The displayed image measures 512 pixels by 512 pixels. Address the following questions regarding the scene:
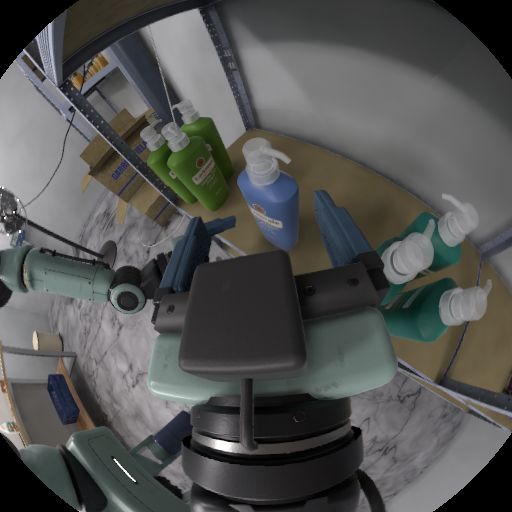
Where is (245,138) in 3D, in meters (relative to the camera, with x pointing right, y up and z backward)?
(-0.037, 0.410, -0.566)

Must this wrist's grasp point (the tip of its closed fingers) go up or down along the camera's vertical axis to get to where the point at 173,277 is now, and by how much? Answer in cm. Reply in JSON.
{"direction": "down", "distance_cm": 4.7}

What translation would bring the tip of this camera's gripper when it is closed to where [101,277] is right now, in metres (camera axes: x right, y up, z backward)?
(-0.238, -0.066, -0.062)

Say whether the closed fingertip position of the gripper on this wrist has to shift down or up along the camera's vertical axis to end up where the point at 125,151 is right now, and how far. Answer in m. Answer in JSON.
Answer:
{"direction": "up", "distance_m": 0.210}

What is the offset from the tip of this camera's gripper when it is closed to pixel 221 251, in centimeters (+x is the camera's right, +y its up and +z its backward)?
(-18.7, -1.0, -83.8)

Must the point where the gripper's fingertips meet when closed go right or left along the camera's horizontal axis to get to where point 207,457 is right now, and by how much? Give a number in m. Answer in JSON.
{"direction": "left", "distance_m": 0.016}

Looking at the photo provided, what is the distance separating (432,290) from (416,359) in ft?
0.856

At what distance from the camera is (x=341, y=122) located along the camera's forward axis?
14.62 inches

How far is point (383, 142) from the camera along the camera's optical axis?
33.5 centimetres

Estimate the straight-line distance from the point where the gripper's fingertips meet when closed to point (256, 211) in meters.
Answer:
0.140

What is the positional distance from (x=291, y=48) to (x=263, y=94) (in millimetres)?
201

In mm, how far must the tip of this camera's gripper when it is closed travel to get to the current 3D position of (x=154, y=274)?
197

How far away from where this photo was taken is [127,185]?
778 millimetres

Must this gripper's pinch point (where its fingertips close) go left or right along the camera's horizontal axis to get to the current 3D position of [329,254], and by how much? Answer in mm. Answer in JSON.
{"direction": "right", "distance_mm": 47}

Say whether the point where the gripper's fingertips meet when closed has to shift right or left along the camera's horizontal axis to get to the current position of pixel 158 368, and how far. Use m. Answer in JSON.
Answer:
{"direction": "left", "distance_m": 0.040}

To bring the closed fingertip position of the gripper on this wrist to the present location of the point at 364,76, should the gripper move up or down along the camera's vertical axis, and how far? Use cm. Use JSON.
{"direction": "up", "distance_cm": 34.2}

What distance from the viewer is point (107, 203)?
1501 mm

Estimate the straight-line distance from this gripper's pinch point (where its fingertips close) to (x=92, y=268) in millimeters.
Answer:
271

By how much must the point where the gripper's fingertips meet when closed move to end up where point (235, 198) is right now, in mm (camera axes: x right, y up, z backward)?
(-58, 121, -331)

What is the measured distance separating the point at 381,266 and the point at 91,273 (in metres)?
0.338
